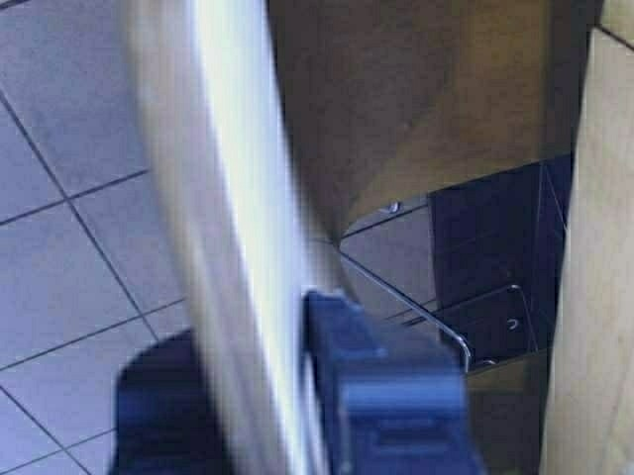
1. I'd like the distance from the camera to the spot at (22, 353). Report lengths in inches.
39.9 in
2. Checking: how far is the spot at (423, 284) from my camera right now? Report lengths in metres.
1.215 m
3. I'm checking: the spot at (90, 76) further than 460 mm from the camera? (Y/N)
Y
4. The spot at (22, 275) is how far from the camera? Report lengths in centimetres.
92.3 cm
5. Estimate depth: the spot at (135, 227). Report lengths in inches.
36.7 in
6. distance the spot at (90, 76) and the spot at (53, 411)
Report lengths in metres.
0.607 m
